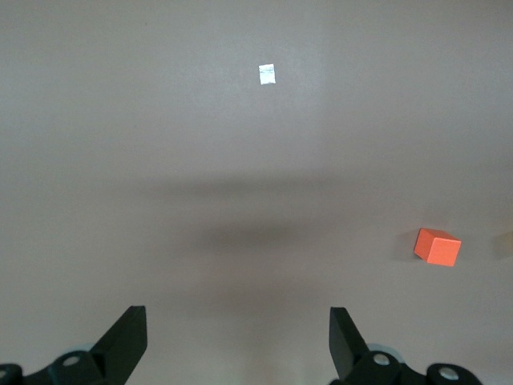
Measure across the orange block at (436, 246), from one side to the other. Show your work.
Physical size ≈ 6.3 cm
Edges: (432, 264), (441, 230)
Size in the image = √((441 − 432)² + (264 − 230)²) = 35 px
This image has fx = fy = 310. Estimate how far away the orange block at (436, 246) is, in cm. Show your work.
Distance = focal length × physical size ÷ size in the image = 310 × 6.3 ÷ 35 = 55.8 cm
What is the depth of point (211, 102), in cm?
50.8
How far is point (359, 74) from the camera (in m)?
0.502
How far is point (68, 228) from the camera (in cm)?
55.4
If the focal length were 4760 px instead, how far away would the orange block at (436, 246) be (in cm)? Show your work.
Distance = focal length × physical size ÷ size in the image = 4760 × 6.3 ÷ 35 = 856.8 cm
